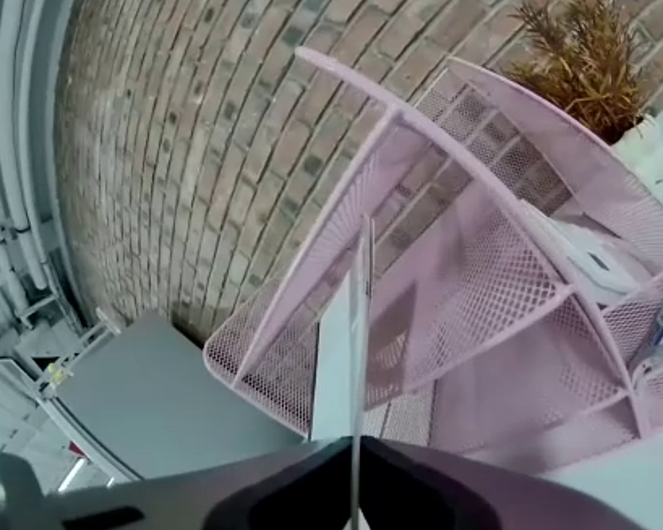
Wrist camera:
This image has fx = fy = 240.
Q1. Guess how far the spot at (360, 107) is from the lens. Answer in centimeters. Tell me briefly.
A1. In camera coordinates, the spot at (360, 107) has a depth of 42.2cm.

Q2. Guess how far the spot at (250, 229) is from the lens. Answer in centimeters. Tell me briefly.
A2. In camera coordinates, the spot at (250, 229) has a depth of 62.1cm.

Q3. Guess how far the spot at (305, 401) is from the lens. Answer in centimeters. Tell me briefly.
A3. In camera coordinates, the spot at (305, 401) has a depth of 19.7cm.

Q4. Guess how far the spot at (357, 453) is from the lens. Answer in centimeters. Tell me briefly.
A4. In camera coordinates, the spot at (357, 453) has a depth of 8.2cm.

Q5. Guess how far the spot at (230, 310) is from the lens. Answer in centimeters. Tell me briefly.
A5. In camera coordinates, the spot at (230, 310) has a depth of 79.4cm.

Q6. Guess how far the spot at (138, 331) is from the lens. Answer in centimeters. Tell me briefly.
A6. In camera coordinates, the spot at (138, 331) has a depth of 78.2cm.

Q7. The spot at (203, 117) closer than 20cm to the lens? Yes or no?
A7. No

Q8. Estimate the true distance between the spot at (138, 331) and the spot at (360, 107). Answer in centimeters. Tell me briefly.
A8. distance from the spot at (138, 331) to the spot at (360, 107) is roughly 99.1cm

